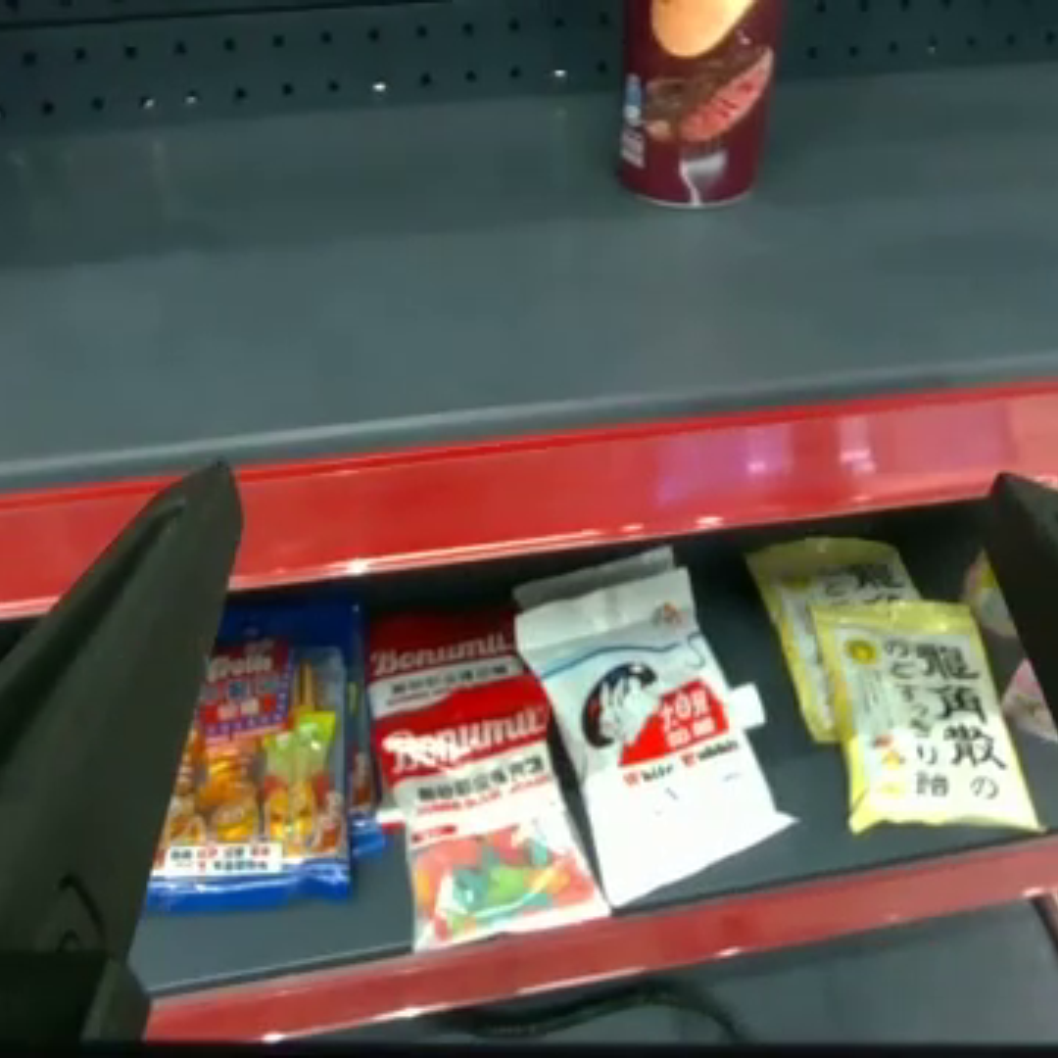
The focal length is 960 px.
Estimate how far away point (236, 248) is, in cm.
42.1
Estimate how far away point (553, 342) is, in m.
0.361
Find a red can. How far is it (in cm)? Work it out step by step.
Location: (700, 42)
Edge pixels: (626, 98), (766, 104)
Span in pixels = sqrt((766 - 626)^2 + (104 - 98)^2) = 140 px
Actual span ≈ 6.1 cm
Depth = focal length * actual span / span in pixels = 960 * 6.1 / 140 = 41.8 cm
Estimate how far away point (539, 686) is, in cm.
70.2
